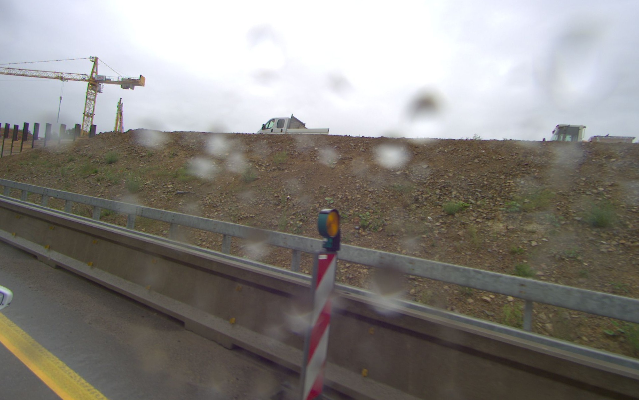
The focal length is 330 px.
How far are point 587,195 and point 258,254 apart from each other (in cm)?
784

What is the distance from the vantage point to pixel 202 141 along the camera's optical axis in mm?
19378

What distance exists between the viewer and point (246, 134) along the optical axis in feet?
64.3

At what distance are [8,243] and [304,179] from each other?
8.33 meters

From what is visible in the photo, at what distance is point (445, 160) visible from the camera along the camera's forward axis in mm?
11916

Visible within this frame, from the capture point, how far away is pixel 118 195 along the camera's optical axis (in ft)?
43.7

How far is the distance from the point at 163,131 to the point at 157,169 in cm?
938

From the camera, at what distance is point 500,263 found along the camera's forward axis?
6932 millimetres

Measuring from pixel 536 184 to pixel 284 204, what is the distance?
302 inches

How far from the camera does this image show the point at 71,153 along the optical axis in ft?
73.1

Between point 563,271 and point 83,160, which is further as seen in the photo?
point 83,160

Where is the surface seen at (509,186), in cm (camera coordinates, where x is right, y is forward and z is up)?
(565, 987, 65)

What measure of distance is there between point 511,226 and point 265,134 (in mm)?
14285

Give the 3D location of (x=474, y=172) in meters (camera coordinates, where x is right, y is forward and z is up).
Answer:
(5.13, 10.94, 1.16)

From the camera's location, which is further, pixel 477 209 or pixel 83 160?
pixel 83 160

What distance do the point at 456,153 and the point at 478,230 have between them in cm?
487

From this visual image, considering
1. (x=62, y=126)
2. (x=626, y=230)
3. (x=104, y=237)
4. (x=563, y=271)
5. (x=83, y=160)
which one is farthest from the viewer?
(x=62, y=126)

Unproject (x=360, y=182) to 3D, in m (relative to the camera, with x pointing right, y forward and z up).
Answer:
(1.41, 11.61, 0.92)

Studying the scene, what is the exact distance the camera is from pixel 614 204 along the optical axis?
7.46 meters

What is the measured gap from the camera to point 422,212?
939cm

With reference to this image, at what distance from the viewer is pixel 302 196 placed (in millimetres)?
11244

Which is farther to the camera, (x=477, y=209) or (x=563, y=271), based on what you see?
(x=477, y=209)

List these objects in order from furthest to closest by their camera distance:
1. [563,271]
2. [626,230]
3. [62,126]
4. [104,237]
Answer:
1. [62,126]
2. [626,230]
3. [563,271]
4. [104,237]
